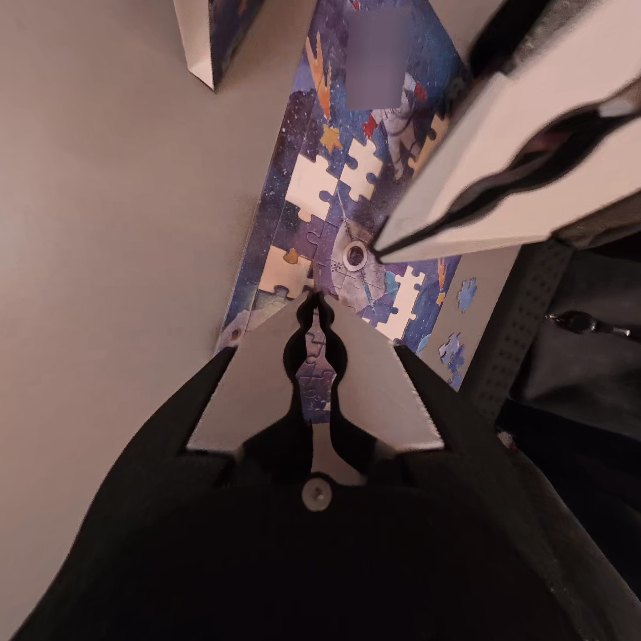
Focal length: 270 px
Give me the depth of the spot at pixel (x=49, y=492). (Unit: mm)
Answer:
133 millimetres
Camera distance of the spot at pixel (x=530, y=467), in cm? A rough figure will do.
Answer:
41 centimetres
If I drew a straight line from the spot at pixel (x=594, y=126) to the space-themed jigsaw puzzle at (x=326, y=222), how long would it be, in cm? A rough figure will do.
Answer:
12 centimetres
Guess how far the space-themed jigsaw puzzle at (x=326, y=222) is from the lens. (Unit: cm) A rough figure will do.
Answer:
18 centimetres
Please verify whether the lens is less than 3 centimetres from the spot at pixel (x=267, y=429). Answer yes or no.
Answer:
No
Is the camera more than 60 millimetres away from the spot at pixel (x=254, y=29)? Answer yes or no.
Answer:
Yes
